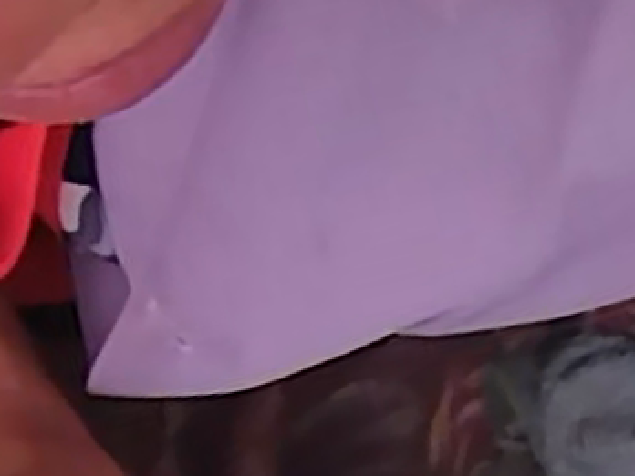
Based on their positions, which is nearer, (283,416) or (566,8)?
(566,8)

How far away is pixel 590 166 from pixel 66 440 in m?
0.18

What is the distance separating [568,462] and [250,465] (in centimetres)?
16.7

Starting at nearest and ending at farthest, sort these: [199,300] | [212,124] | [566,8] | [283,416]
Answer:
[566,8]
[212,124]
[199,300]
[283,416]

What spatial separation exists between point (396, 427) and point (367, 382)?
29 mm

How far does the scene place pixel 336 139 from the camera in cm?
26.0

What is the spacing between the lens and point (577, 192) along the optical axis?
9.52 inches

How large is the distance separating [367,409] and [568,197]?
1.442 feet

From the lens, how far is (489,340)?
27.75 inches

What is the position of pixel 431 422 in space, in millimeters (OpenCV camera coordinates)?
(62, 99, 673)

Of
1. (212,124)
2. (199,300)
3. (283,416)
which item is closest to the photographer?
(212,124)

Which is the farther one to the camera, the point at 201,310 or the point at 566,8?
the point at 201,310

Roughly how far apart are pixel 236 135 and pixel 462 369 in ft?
1.42

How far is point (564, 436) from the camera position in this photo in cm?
62.8

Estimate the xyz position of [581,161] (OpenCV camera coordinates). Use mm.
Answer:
(50, -15, 236)

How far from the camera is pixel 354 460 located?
662 mm

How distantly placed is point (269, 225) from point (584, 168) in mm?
82

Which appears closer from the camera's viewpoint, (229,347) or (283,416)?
(229,347)

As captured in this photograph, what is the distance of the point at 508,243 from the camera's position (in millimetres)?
259

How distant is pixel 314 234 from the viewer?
28.4 cm

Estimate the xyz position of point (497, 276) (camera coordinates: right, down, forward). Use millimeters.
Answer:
(39, 8, 273)

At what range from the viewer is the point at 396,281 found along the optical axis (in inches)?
11.15

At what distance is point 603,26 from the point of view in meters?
0.22
